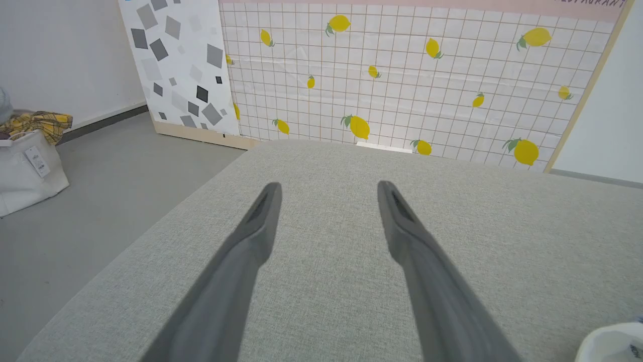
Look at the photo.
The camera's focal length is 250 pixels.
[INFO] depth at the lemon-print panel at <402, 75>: 0.842 meters.
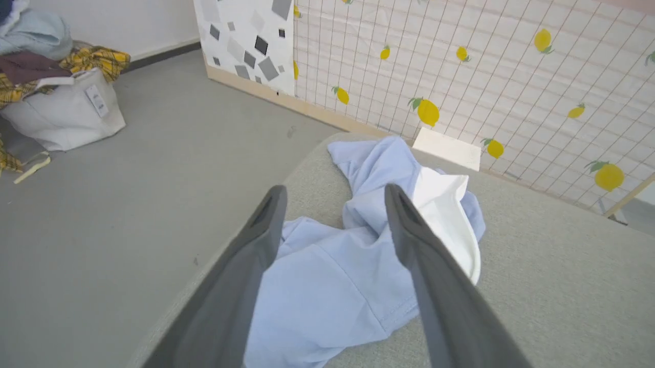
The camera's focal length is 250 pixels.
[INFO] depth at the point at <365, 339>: 0.217 meters.
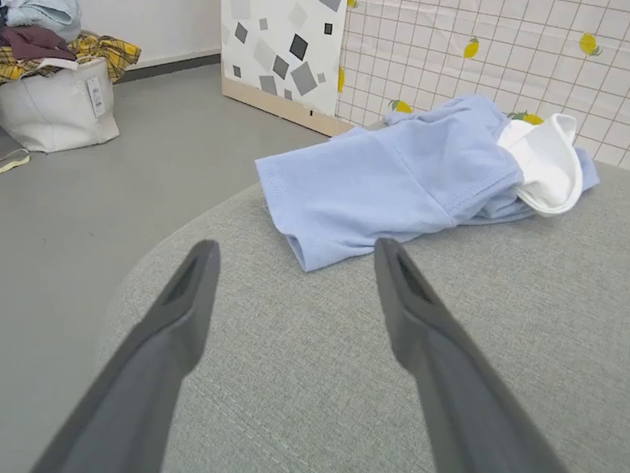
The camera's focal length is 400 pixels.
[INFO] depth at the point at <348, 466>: 0.197 meters.
